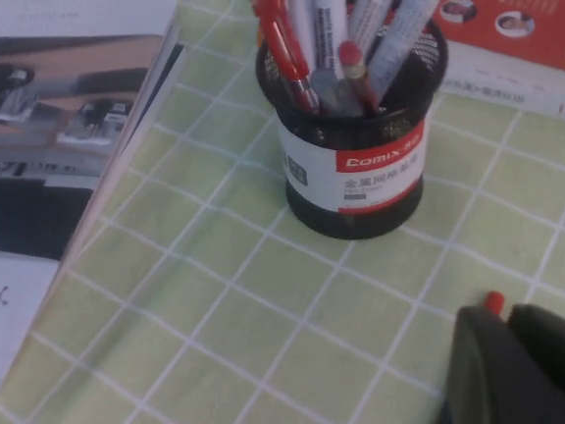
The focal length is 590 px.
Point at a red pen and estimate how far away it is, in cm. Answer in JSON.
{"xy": [271, 19], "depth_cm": 26.2}
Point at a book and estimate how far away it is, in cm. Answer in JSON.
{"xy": [68, 79], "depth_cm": 42.1}
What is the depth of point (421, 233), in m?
0.344
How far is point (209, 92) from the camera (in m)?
0.434
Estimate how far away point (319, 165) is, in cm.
30.2
